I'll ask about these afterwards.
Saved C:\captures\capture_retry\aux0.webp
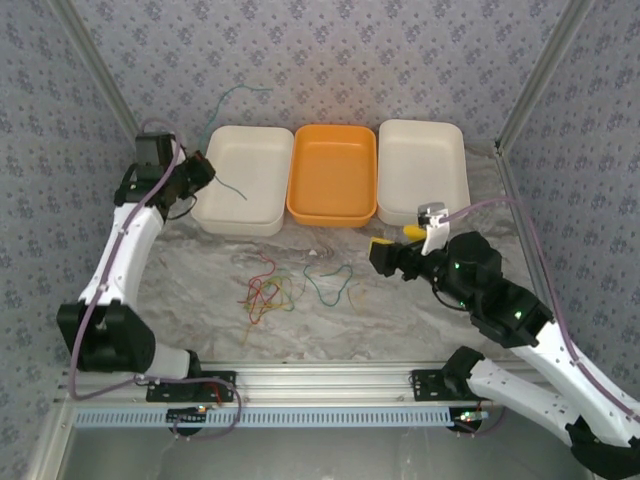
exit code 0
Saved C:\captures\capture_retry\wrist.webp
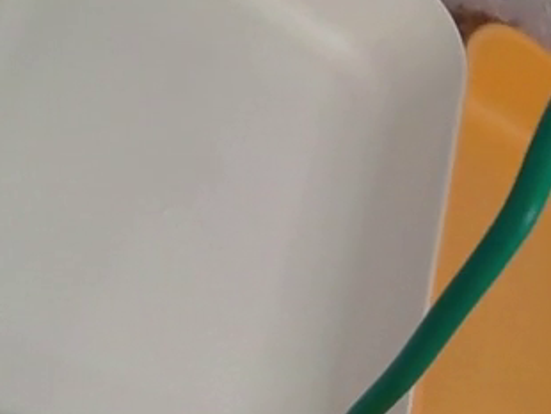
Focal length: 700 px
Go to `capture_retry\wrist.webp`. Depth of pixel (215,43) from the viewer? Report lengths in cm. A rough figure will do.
43 cm

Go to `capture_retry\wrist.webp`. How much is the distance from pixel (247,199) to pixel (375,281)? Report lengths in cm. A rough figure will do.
9 cm

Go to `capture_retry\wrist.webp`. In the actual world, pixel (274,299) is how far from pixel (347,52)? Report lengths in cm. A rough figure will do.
18 cm

